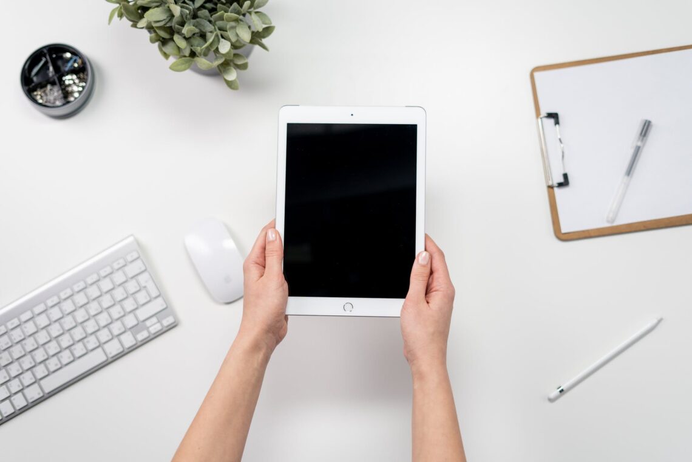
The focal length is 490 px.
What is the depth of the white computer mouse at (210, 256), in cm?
71.3
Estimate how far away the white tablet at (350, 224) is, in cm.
67.0
